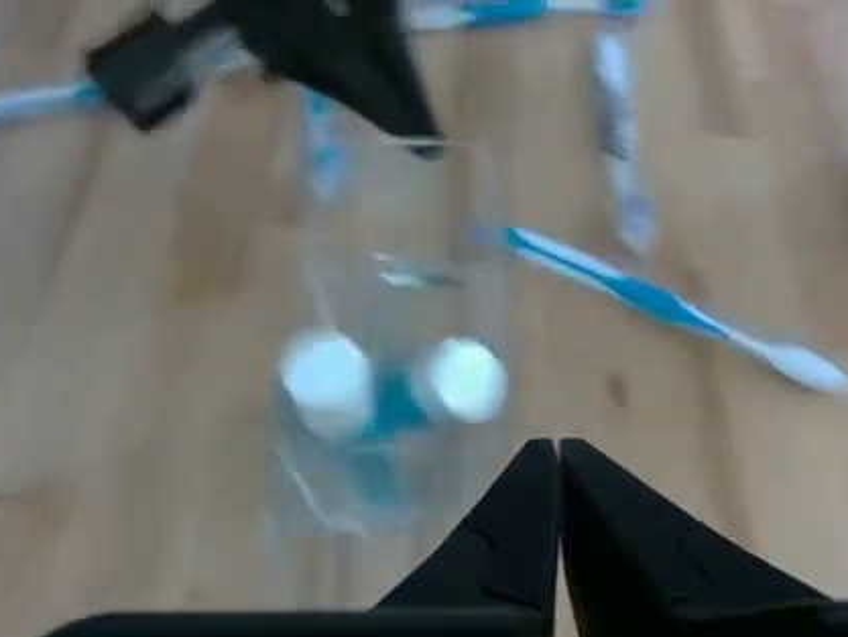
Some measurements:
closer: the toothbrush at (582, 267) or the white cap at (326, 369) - the white cap
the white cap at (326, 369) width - 2.4 cm
